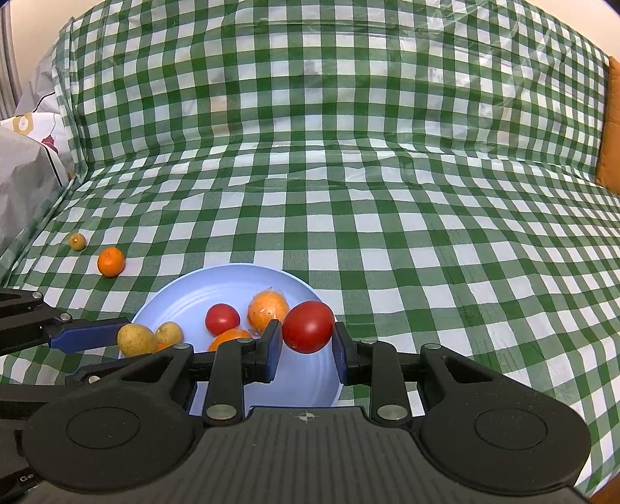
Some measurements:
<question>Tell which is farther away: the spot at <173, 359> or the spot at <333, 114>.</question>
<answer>spot at <333, 114></answer>
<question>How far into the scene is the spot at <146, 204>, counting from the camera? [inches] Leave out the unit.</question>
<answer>15.9</answer>
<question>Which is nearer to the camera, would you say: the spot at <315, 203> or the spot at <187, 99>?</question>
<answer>spot at <315, 203></answer>
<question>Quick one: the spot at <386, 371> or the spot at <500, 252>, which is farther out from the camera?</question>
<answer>spot at <500, 252></answer>
